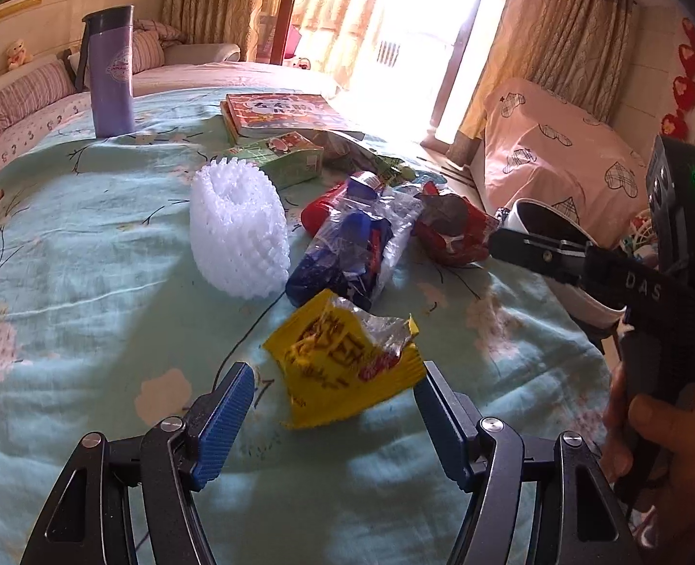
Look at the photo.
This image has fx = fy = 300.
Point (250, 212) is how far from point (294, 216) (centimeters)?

approximately 9.6 cm

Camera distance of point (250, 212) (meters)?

approximately 0.141 m

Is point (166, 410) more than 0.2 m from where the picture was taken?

no

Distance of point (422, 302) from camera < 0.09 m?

no

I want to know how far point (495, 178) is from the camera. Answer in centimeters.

approximately 123.2 cm

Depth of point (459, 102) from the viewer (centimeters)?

approximately 181.9 cm

